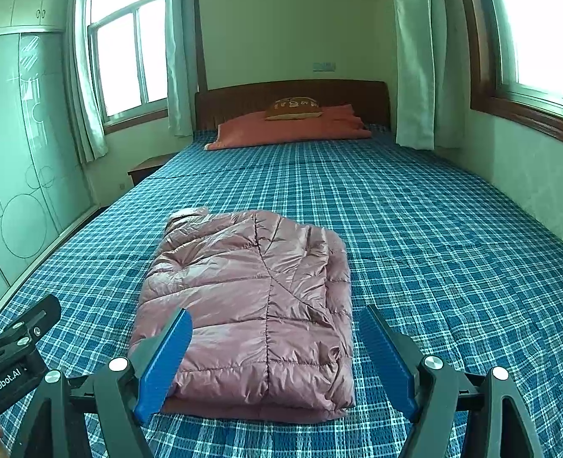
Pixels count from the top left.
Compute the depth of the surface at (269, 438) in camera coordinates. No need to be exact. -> Roughly 19 cm.
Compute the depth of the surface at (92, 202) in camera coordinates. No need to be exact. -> Roughly 211 cm.
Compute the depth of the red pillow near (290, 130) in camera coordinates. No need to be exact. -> Roughly 146 cm.
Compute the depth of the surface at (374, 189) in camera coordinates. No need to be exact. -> Roughly 69 cm.
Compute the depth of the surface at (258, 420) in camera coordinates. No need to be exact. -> Roughly 21 cm.
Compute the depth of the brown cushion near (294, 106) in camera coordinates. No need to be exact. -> Roughly 151 cm.
